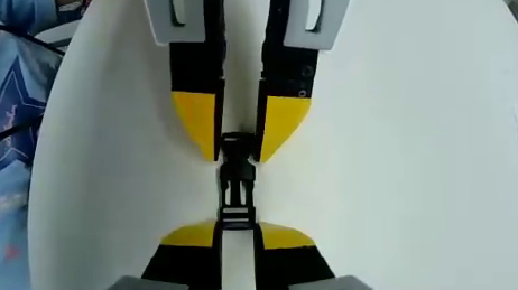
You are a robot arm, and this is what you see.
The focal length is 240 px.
will need to grip the small black plastic buckle, how wide is it
Answer in m. -> approximately 0.019m
From end to end, how long is the small black plastic buckle? Answer in m. -> approximately 0.059m
What's the depth of the small black plastic buckle in this frame? Answer in m. -> approximately 0.129m
